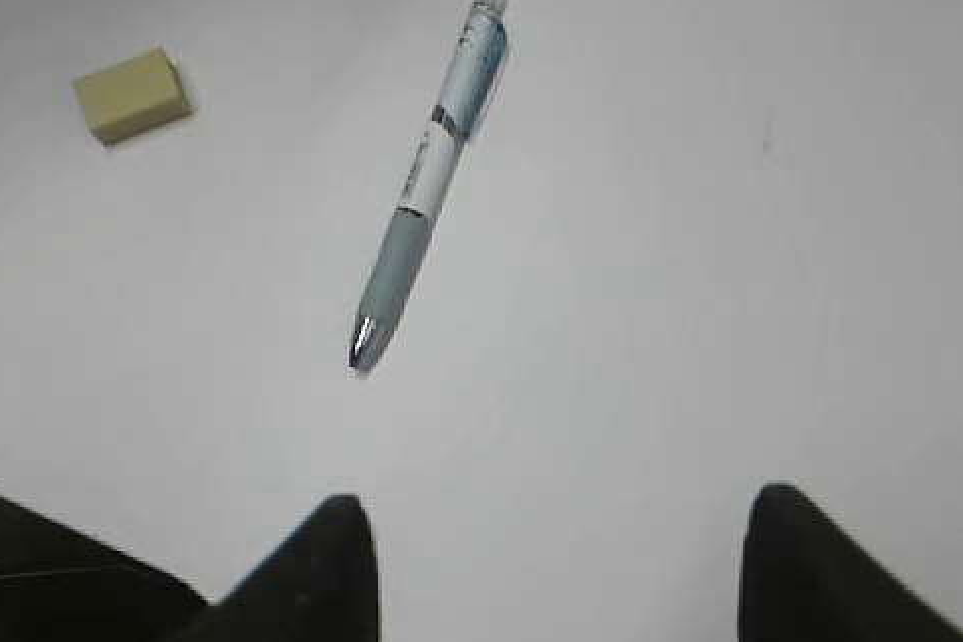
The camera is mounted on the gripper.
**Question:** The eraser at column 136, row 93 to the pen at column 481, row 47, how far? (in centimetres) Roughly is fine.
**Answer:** roughly 12 centimetres

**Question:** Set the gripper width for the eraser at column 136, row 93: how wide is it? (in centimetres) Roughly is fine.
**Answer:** About 3 centimetres.

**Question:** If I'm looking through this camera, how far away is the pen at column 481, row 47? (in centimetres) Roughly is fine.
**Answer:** Its depth is about 34 centimetres.

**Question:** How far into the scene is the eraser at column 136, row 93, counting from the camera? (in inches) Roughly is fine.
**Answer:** It's about 13 inches away.

